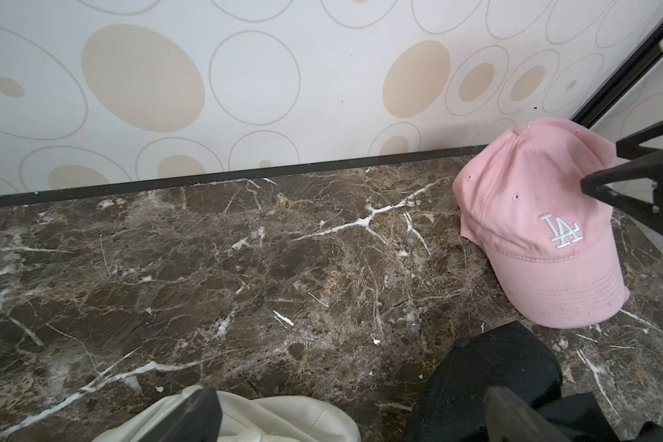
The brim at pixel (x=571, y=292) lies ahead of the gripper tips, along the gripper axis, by 19 cm.
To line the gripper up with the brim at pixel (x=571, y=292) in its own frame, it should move 25 cm to the right and 10 cm down.
